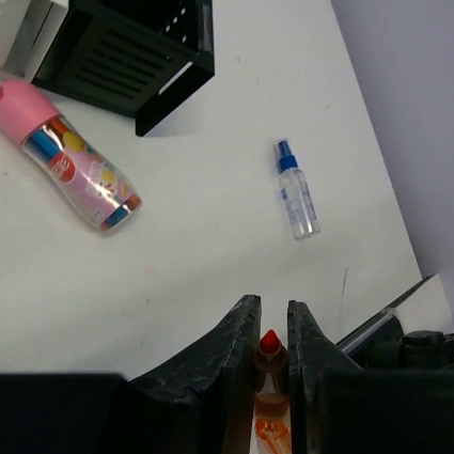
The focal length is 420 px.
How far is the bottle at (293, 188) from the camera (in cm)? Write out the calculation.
Real size ≈ 13.1 cm
Edges: (279, 140), (308, 236)
Size in the image = sqrt((308 - 279)^2 + (236 - 140)^2) = 100 px
Depth = focal length * real size / size in the image = 420 * 13.1 / 100 = 55.0 cm
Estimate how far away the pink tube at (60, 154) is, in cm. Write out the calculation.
Real size ≈ 3.9 cm
Edges: (44, 170), (79, 136)
Size in the image = sqrt((79 - 44)^2 + (170 - 136)^2) = 49 px
Depth = focal length * real size / size in the image = 420 * 3.9 / 49 = 33.4 cm
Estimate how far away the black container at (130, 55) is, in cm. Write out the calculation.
Real size ≈ 13.7 cm
Edges: (38, 68), (214, 68)
Size in the image = 214 - 38 = 176 px
Depth = focal length * real size / size in the image = 420 * 13.7 / 176 = 32.7 cm
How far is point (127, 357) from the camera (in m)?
0.369
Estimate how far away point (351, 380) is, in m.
0.034
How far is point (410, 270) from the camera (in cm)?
76.1
